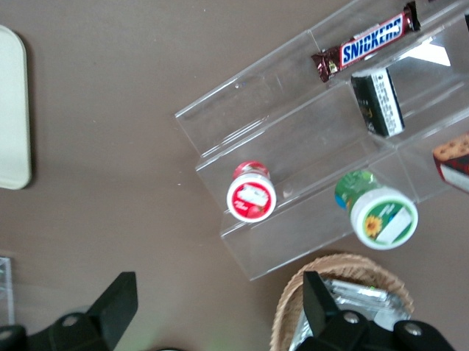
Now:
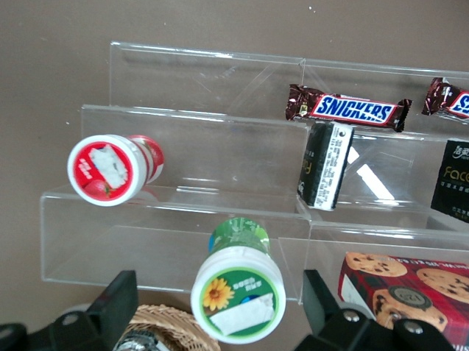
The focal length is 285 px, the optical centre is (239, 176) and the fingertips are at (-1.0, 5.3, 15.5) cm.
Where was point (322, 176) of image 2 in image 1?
[383, 112]
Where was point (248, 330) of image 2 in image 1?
[402, 233]
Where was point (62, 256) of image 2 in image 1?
[252, 261]
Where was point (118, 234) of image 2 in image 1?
[277, 230]
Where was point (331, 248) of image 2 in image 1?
[418, 152]
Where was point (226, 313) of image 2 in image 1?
[383, 232]
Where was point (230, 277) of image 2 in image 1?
[374, 212]
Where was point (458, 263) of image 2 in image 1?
out of view
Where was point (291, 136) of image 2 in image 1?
[338, 95]
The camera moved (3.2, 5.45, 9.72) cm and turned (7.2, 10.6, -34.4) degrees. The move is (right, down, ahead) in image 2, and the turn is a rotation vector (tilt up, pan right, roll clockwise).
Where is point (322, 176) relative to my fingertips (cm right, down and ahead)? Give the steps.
Match in image 1: (383, 112)
Lens distortion: small
With the camera's turn undone = (383, 112) rotated by (-7.2, -10.6, 34.4) degrees = (324, 220)
Parallax in y = 220 − 176 = 44 px
Pixels from centre = 220 − 176 = 44 px
Depth = (focal length × move down − pixels from centre × move ahead) / parallax = (285 × 5.45 − 44 × 9.72) / 44 = (1553.25 − 427.68) / 44 = 1125.57 / 44 = 25.6 cm
Right of the camera = (x − centre x) × depth / focal length = (322 − 239) × 25.6 / 285 = 7.5 cm
Down from the camera = (y − centre y) × depth / focal length = (176 − 176) × 25.6 / 285 = 0.0 cm
From the fingertips = (right, down, depth) − fingertips = (7.5, 0.0, 25.6) − (-1.0, 5.3, 15.5) = (8.5, -5.3, 10.1) cm
Between the fingers? no
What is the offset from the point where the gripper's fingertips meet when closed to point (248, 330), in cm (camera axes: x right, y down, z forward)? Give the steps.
Match in image 1: (402, 233)
Lens distortion: small
With the camera's turn undone = (402, 233) rotated by (-7.2, -10.6, 34.4) degrees = (279, 331)
Parallax in x = 279 − 248 = 31 px
Pixels from centre = 279 − 239 = 40 px
Depth = (focal length × move right − pixels from centre × move ahead) / parallax = (285 × 3.2 − 40 × 9.72) / 31 = (912 − 388.8) / 31 = 523.2 / 31 = 16.9 cm
Right of the camera = (x − centre x) × depth / focal length = (248 − 239) × 16.9 / 285 = 0.5 cm
Down from the camera = (y − centre y) × depth / focal length = (330 − 176) × 16.9 / 285 = 9.1 cm
From the fingertips = (right, down, depth) − fingertips = (0.5, 9.1, 16.9) − (-1.0, 5.3, 15.5) = (1.5, 3.8, 1.4) cm
Between the fingers? no
